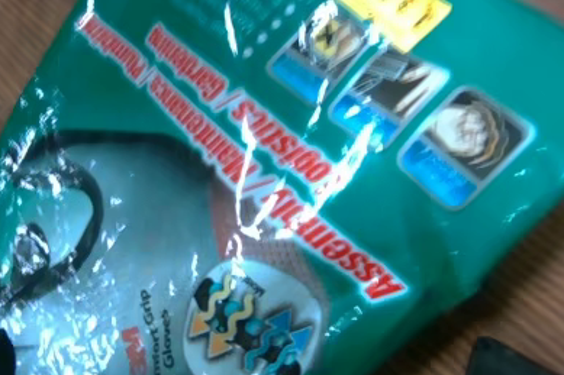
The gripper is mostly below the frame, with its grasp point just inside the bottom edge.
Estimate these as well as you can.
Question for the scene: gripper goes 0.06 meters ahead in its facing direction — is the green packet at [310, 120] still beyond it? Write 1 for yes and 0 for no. 0
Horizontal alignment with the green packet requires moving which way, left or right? Right
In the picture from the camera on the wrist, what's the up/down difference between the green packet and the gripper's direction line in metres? 0.043 meters up
